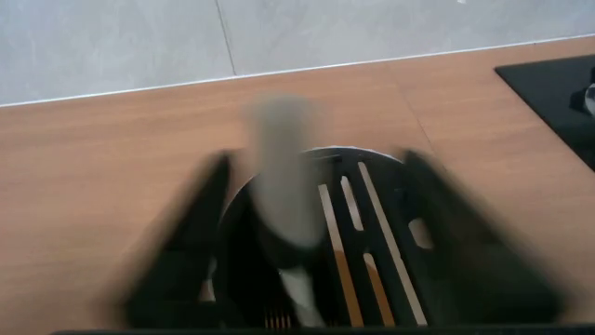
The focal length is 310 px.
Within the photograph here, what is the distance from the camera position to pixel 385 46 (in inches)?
23.34

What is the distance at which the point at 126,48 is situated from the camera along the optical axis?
21.38 inches

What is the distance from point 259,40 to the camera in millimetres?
556

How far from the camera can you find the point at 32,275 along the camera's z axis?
345 millimetres

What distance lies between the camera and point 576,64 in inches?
22.81

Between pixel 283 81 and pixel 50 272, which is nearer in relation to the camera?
pixel 50 272

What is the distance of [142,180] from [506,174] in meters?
0.52

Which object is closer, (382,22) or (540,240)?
(540,240)

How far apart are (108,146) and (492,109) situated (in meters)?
0.65

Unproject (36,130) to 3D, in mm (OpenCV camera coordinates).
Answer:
(-455, -69, 522)

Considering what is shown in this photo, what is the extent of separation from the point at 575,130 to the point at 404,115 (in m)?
0.26

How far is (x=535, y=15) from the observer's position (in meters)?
0.57

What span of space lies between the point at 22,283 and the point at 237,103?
38.8 centimetres

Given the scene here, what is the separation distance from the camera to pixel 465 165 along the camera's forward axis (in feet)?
1.42

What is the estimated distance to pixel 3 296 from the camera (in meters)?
0.33

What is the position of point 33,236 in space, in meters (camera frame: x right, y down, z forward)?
(-0.336, 0.086, 0.380)
